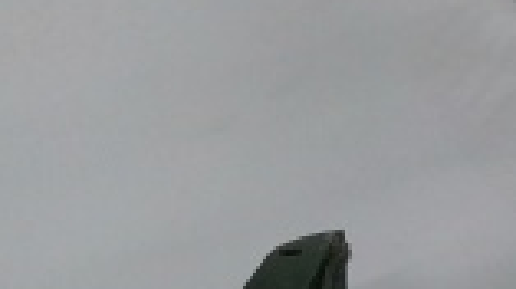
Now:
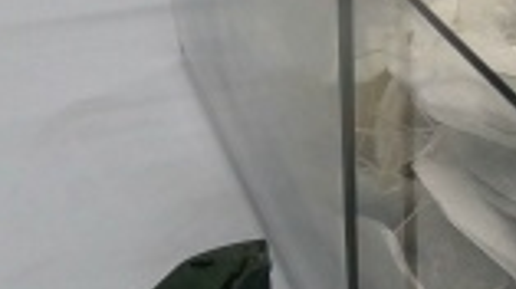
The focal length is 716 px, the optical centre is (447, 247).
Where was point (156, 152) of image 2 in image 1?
out of view
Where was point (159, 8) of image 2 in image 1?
out of view
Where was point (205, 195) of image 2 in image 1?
out of view
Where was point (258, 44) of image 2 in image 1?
out of view
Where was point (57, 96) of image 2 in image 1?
out of view
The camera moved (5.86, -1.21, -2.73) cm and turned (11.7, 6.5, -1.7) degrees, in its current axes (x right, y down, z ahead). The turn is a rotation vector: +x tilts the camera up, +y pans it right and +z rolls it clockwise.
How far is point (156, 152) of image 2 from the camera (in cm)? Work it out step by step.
Match in image 1: out of view, so can't triangulate
Estimated depth ≈ 23.6 cm
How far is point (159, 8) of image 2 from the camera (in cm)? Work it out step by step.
Match in image 1: out of view, so can't triangulate
Estimated depth ≈ 31.5 cm
